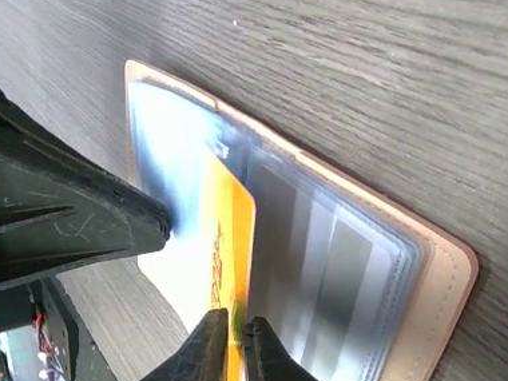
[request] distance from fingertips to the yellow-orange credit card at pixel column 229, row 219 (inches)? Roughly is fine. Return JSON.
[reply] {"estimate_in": 1}
